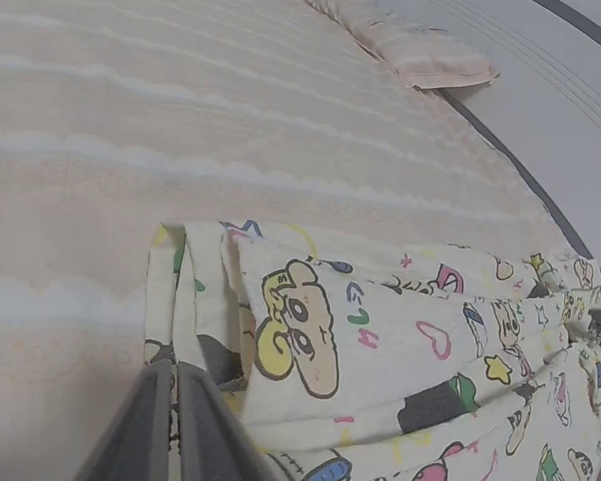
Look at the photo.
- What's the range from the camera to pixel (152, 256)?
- ~12.0 cm
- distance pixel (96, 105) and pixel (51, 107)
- ~2.6 cm
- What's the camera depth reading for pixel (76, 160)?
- ~12.1 cm
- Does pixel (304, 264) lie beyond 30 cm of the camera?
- no
